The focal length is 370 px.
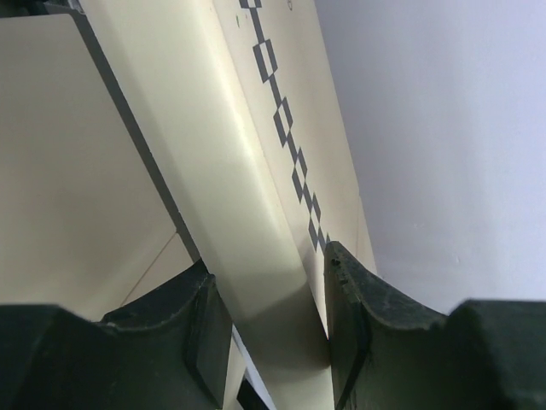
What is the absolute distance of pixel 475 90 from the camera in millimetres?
399

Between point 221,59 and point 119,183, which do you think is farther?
point 119,183

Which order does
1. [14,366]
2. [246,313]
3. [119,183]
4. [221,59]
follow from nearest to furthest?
[14,366] → [221,59] → [246,313] → [119,183]

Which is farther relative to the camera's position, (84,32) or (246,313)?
(84,32)

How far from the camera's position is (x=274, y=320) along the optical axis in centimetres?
11.1

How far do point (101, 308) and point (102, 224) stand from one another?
7.2cm

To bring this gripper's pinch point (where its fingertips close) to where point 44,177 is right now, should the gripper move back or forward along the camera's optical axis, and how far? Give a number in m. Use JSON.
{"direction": "forward", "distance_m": 0.139}

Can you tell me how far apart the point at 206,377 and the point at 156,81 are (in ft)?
0.227

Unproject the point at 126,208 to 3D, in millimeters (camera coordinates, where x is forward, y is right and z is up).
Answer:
(364, -143, -4)

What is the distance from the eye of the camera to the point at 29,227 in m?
0.260

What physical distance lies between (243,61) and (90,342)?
0.261 ft

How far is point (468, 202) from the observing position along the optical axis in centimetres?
44.3

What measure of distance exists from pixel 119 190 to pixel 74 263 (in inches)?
3.76

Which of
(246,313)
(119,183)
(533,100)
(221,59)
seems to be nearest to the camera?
(221,59)

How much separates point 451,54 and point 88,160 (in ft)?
1.262

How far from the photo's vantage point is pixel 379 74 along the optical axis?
1.362ft

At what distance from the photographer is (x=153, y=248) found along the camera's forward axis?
1.272ft

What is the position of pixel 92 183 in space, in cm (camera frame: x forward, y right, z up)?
(33.1, -16.0, 1.9)

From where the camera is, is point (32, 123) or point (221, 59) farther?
point (32, 123)

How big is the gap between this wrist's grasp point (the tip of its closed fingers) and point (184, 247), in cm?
32.3

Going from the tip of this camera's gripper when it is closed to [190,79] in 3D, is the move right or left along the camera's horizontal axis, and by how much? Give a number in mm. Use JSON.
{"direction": "left", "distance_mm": 21}

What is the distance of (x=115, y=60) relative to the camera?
8.2cm

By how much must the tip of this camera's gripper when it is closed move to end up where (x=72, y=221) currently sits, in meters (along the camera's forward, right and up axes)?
(0.147, -0.161, 0.006)

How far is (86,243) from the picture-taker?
0.301 metres

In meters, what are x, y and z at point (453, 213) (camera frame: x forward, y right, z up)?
(0.452, 0.226, -0.011)

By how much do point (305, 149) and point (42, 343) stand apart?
0.450ft

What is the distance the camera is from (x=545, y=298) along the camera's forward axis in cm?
46.5
